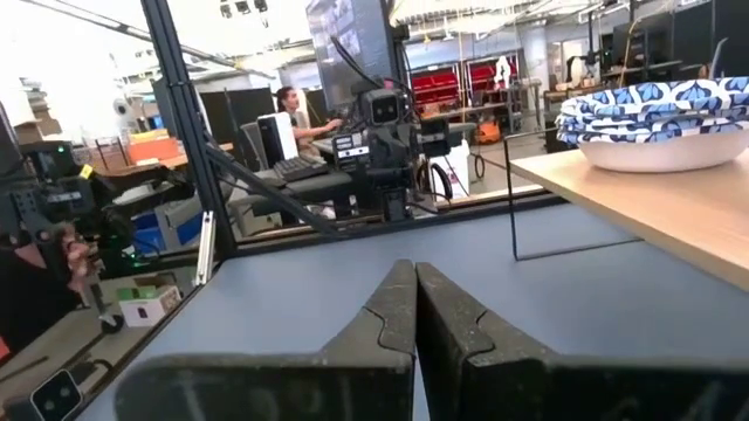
[request] Relative to the gripper, how far over to the left or right is the white bowl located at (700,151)?
[1] 273 mm to the left
[2] 273 mm to the right
[reply] [2]
[request] Distance the end effector must still advance to draw even with the white bowl?
[1] 230 mm
[2] 404 mm
[reply] [1]
